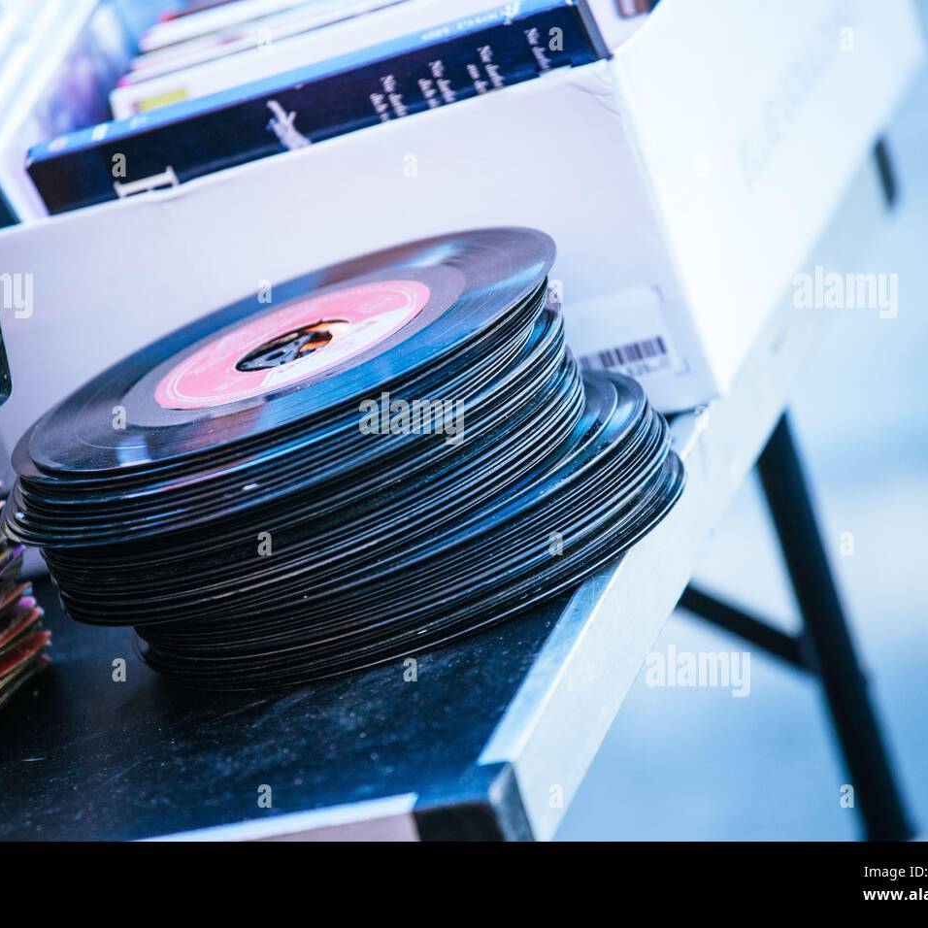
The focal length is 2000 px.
<question>Which is the closer of the two, the barcode sticker at (x=633, y=357) or the black metal leg at (x=829, y=639)?</question>
<answer>barcode sticker</answer>
